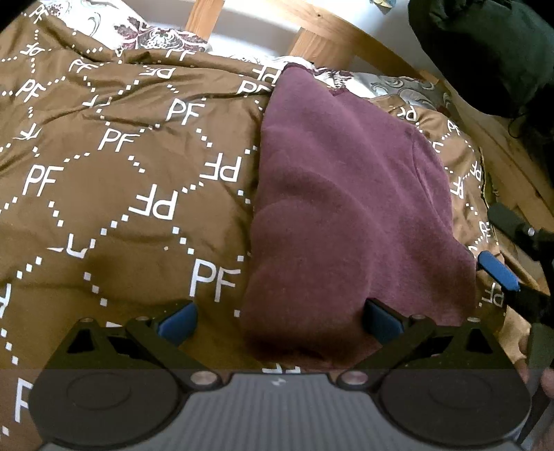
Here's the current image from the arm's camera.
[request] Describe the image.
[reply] A gripper with blue-tipped fingers is over a maroon piece of clothing lying on brown fabric printed with white letters and dashed lines.
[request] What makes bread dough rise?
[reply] Yeast
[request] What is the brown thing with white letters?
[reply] A patterned piece of fabric
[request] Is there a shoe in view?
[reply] No, there isn't a shoe in view.
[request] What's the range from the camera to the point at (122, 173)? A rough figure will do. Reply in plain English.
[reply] Estimated at 16 centimeters.
